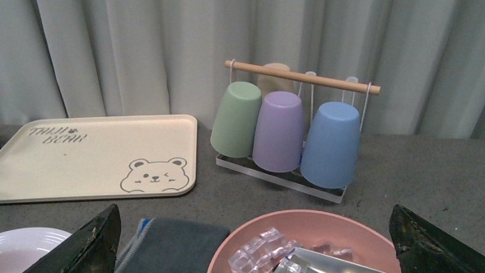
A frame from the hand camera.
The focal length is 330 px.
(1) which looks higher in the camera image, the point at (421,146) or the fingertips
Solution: The point at (421,146) is higher in the camera image.
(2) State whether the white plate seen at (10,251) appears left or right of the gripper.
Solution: Should be left.
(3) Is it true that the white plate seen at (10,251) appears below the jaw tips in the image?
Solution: Yes.
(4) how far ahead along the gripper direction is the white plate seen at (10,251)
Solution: 8.2 inches.
